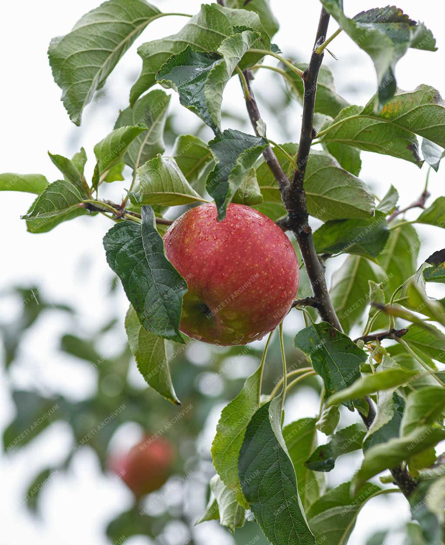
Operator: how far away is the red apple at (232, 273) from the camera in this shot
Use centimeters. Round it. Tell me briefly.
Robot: Roughly 43 centimetres from the viewpoint.
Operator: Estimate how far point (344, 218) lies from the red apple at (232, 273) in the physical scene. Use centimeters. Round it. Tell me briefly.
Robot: 10 centimetres
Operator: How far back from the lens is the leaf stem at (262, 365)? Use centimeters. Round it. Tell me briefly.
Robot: That's 50 centimetres.
